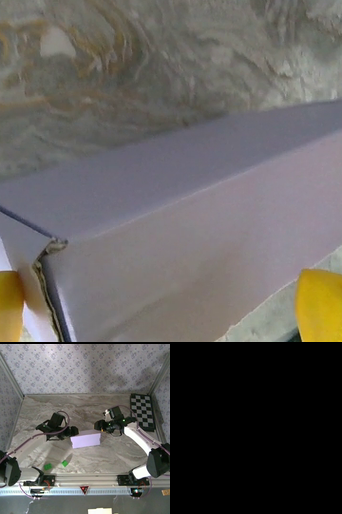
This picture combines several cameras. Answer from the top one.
### What is the lateral distance, with direction, from the gripper tips to the box at 225,209? In centimeters, please. Return JSON. Count right as positive.
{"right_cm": 1.8}

### Along the approach direction, how far must the gripper still advance to reach the box at 225,209? In centimeters, please. Return JSON.
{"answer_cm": 1.8}

### Looking through the gripper camera, what's the vertical distance between the gripper's aim line and the box at 225,209? In centimeters, please. Return JSON. Count up as positive.
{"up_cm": 1.3}

